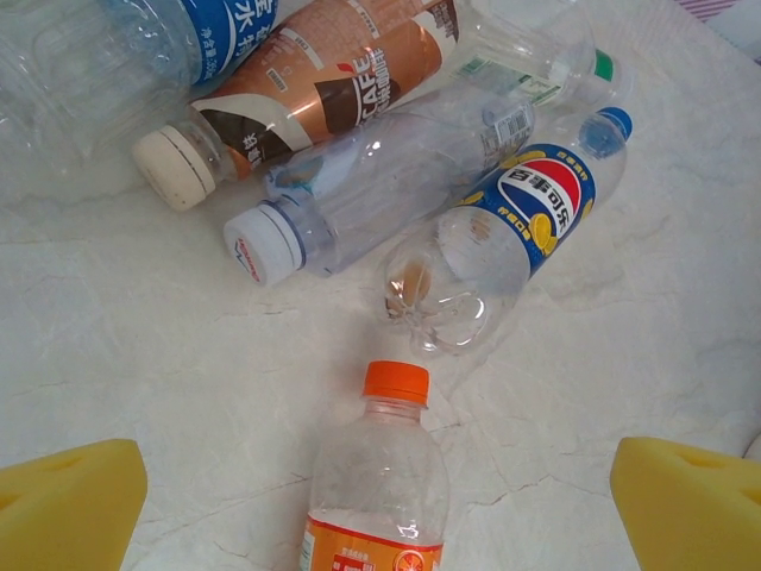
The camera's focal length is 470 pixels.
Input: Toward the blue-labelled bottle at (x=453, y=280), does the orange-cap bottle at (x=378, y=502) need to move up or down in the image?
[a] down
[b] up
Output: [b] up
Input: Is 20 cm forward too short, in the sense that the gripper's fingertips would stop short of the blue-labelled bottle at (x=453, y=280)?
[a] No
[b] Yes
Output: [a] No
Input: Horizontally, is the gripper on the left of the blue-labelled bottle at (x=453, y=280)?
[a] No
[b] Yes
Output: [b] Yes
